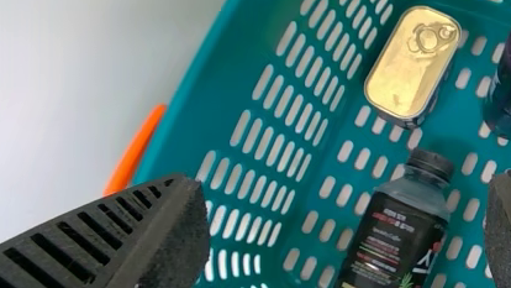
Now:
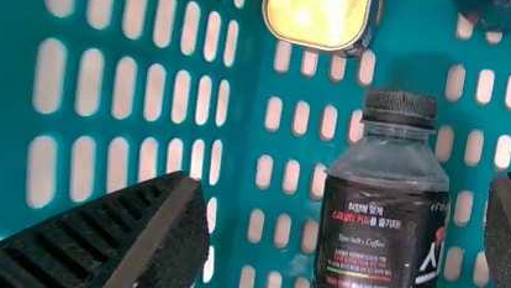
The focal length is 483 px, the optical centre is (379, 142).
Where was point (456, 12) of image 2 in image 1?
[481, 119]
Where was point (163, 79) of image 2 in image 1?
[300, 104]
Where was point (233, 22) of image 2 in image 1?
[342, 86]
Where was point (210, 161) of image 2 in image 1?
[301, 165]
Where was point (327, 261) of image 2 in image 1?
[360, 243]
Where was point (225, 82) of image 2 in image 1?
[326, 120]
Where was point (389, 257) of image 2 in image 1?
[401, 249]
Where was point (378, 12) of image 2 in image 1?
[432, 106]
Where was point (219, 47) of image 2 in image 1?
[330, 98]
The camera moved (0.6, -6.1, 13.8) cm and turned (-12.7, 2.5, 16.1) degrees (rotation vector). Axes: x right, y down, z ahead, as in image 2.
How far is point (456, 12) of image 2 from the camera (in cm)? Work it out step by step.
Match in image 1: (481, 119)
Lens distortion: small
With the camera's turn undone = (481, 119) rotated by (12.7, -2.5, -16.1) degrees = (437, -15)
Shift in y = -15 − 12 = -27 px
Pixels from centre = -15 − 142 = -157 px
Depth = (focal length × move down − pixels from centre × move ahead) ÷ shift = (483 × (-6.1) − (-157) × 13.8) ÷ (-27) = (-2946.3 − (-2166.6)) ÷ (-27) = -779.7 ÷ (-27) = 28.9 cm
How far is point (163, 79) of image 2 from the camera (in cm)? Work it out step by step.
Match in image 1: (300, 104)
Lens distortion: small
With the camera's turn undone = (300, 104) rotated by (12.7, -2.5, -16.1) degrees = (252, 21)
Shift in x = 252 − 163 = 89 px
Pixels from centre = 252 − 379 = -127 px
Depth = (focal length × move right − pixels from centre × move ahead) ÷ shift = (483 × 0.6 − (-127) × 13.8) ÷ 89 = (289.8 − (-1752.6)) ÷ 89 = 2042.4 ÷ 89 = 22.9 cm
